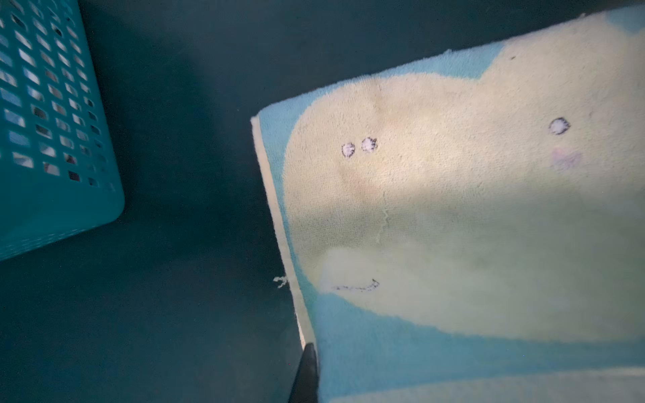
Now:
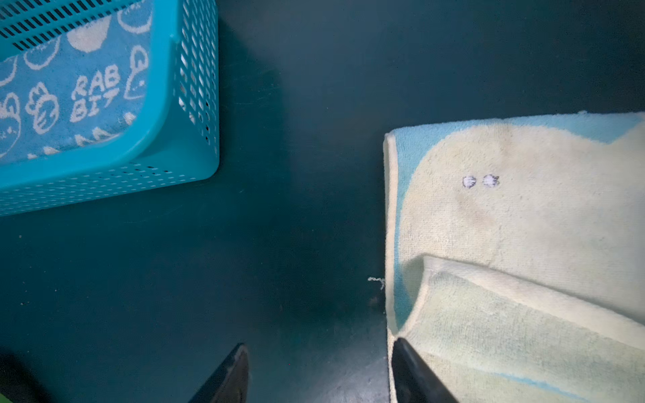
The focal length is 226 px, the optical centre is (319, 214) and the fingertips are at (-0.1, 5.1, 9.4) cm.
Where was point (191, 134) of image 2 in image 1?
[61, 189]
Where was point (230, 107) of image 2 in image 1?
[129, 124]
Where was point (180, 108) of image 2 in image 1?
[19, 166]
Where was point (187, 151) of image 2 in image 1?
[60, 208]
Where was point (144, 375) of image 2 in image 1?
out of view
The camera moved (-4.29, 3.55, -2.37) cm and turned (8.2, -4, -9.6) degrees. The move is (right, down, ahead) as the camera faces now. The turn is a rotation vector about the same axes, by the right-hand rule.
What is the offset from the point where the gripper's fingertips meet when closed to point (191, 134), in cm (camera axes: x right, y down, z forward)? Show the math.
Match in image 1: (61, 189)
Lens distortion: small
Corrected for the turn = (61, 189) rotated by (-8.2, 4, 9.6) degrees = (103, 184)
Disparity in x = 103 − 191 = -88 px
Pixels from centre = 103 − 319 = -216 px
Depth = (focal length × move right − pixels from centre × move ahead) / disparity = (226 × (-4.29) − (-216) × (-2.37)) / (-88) = (-969.54 − 511.92) / (-88) = -1481.46 / (-88) = 16.8 cm
Right of the camera ≈ -9.5 cm
Down from the camera ≈ -5.6 cm
From the fingertips = (right, down, depth) − fingertips = (-9.5, -5.6, 16.8) − (-0.1, 5.1, 9.4) = (-9.4, -10.7, 7.4) cm
Would closing now pinch that exact spot? no
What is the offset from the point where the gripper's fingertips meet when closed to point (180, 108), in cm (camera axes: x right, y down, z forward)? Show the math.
Match in image 1: (19, 166)
Lens distortion: small
Corrected for the turn = (19, 166) rotated by (-8.2, 4, 9.6) degrees = (75, 159)
Disparity in x = 75 − 180 = -105 px
Pixels from centre = 75 − 319 = -244 px
Depth = (focal length × move right − pixels from centre × move ahead) / disparity = (226 × (-4.29) − (-244) × (-2.37)) / (-105) = (-969.54 − 578.28) / (-105) = -1547.82 / (-105) = 14.7 cm
Right of the camera ≈ -9.0 cm
Down from the camera ≈ -6.5 cm
From the fingertips = (right, down, depth) − fingertips = (-9.0, -6.5, 14.7) − (-0.1, 5.1, 9.4) = (-8.9, -11.6, 5.3) cm
Would closing now pinch that exact spot? no
